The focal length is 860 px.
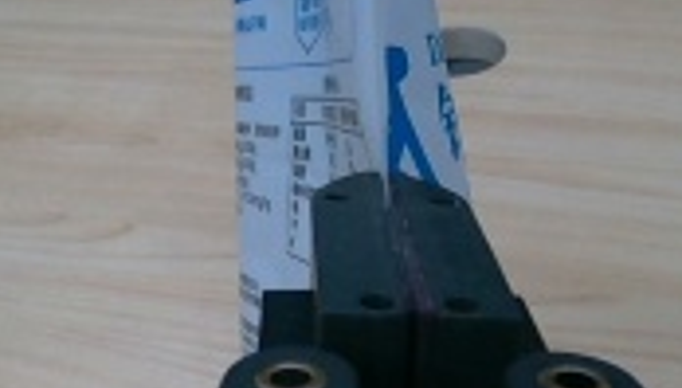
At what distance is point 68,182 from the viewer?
360 mm

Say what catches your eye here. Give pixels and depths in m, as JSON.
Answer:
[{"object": "bag", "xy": [327, 5], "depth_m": 0.134}]

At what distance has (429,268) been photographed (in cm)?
8.9

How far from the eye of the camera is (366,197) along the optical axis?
116 mm

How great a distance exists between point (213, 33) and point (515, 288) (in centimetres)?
24.8

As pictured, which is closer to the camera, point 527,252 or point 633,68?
point 527,252

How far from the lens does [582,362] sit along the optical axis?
0.253ft

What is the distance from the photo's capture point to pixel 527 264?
0.285m

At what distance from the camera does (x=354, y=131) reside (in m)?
0.133

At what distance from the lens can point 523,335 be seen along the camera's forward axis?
0.080 meters

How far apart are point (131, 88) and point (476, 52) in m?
0.168

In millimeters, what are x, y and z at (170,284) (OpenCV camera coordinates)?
(-61, 32, 300)

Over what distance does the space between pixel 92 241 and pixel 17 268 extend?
0.029m

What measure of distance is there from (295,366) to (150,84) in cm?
36.4

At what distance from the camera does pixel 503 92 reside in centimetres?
37.1

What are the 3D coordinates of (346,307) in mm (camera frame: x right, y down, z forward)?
(0, 11, 81)

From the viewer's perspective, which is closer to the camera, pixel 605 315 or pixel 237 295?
pixel 605 315

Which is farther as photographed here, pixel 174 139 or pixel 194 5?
pixel 194 5
